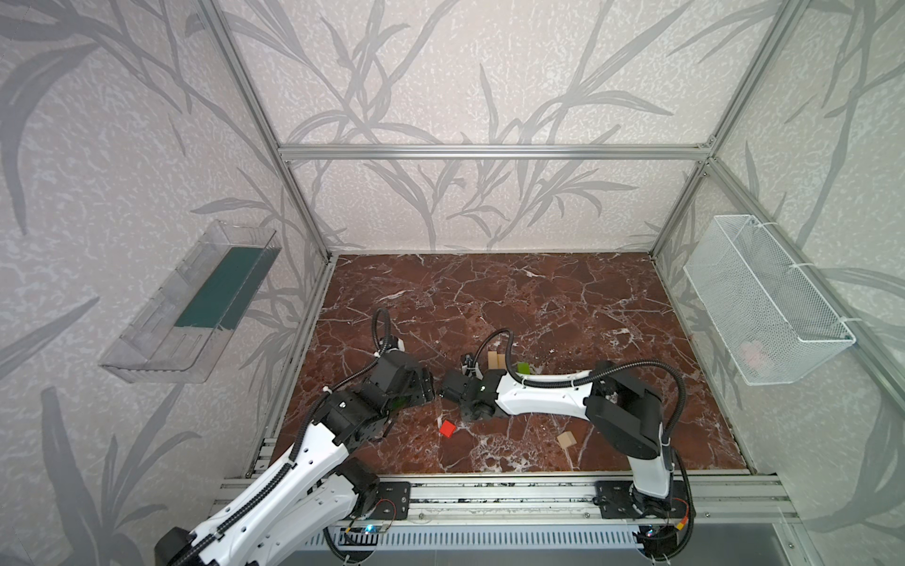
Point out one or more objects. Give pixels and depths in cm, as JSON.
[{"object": "red block", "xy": [447, 428], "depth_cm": 84.9}, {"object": "small wood cube", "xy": [567, 439], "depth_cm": 82.6}, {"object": "aluminium base rail", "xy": [506, 501], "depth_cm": 76.5}]
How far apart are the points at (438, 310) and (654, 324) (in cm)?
66.3
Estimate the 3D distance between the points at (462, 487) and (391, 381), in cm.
38.9
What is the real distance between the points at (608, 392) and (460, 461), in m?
0.438
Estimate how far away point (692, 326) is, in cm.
109.7
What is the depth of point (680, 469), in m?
0.760
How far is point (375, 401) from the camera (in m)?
0.567
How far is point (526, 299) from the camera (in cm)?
111.7
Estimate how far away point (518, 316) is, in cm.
107.4
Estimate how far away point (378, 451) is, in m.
0.822
